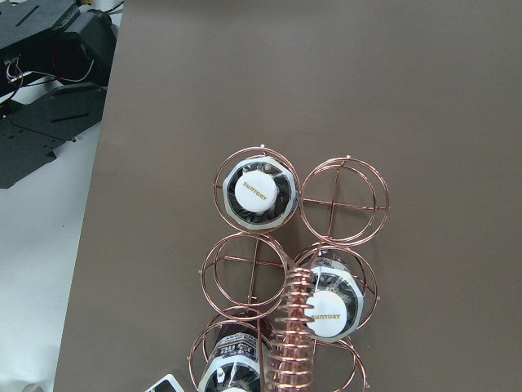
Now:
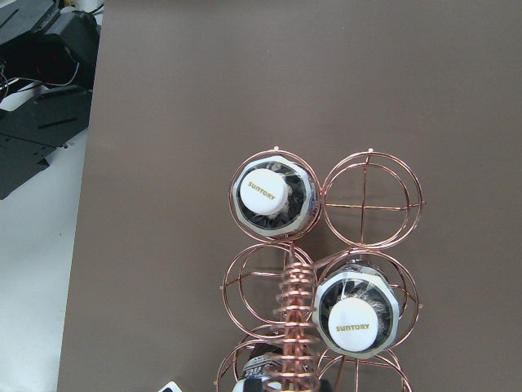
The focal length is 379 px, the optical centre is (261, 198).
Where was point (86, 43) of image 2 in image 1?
[102, 42]
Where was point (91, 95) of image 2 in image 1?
[105, 92]
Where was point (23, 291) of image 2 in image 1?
[23, 280]
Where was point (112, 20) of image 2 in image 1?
[130, 22]
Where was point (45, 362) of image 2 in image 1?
[41, 351]
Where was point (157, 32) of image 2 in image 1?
[172, 36]
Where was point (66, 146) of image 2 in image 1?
[74, 140]
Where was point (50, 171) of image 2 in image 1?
[57, 163]
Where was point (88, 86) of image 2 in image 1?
[102, 83]
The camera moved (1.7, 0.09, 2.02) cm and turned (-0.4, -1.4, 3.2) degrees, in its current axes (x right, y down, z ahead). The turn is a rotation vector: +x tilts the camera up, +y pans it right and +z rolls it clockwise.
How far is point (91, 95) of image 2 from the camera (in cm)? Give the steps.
Match in image 1: (105, 92)
Lens distortion: small
Corrected for the turn = (105, 92) rotated by (0.4, 1.4, -3.2) degrees = (110, 99)
Shift in x = 110 - 91 = 19 px
Pixels from centre = 110 - 261 = -151 px
Depth = (focal length * move right - pixels from centre * move ahead) / shift = (379 * 1.7 - (-151) * 2.02) / 19 = (644.3 - (-305.02)) / 19 = 949.32 / 19 = 50.0 cm
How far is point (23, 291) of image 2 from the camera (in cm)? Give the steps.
Match in image 1: (23, 280)
Lens distortion: small
Corrected for the turn = (23, 280) rotated by (0.4, 1.4, -3.2) degrees = (41, 289)
Shift in x = 41 - 23 = 18 px
Pixels from centre = 41 - 261 = -220 px
Depth = (focal length * move right - pixels from centre * move ahead) / shift = (379 * 1.7 - (-220) * 2.02) / 18 = (644.3 - (-444.4)) / 18 = 1088.7 / 18 = 60.5 cm
